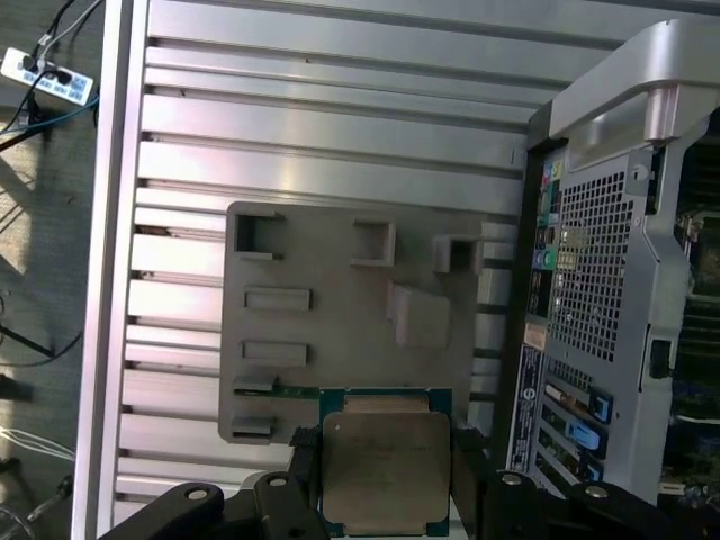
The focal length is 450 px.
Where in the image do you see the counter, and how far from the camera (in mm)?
(338, 113), 379 mm

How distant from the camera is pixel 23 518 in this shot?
4.000ft

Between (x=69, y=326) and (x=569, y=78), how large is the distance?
1.31 meters

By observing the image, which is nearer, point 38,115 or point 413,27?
point 413,27

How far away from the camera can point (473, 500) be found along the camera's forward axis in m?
0.12

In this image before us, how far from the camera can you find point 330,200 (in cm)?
38.2

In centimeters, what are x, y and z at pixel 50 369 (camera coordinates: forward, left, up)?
(120.7, 85.0, -25.8)

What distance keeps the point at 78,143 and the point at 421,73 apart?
44.64 inches

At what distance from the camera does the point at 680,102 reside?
0.719 ft

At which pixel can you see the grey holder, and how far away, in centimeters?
(338,271), 37.9 centimeters

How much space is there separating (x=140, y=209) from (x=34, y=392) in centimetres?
115.7

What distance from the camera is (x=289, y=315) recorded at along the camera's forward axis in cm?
37.8

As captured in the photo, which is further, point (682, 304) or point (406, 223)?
point (406, 223)

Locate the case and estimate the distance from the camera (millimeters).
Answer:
[608, 259], 263 millimeters

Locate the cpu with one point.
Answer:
[385,471]

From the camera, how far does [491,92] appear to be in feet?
1.25

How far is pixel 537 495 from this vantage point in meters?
0.10

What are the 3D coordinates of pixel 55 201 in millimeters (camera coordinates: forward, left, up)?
(1178, 814, 197)

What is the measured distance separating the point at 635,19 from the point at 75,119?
127.2cm

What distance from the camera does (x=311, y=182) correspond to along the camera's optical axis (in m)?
0.38

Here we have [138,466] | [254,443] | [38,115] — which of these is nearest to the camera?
[254,443]
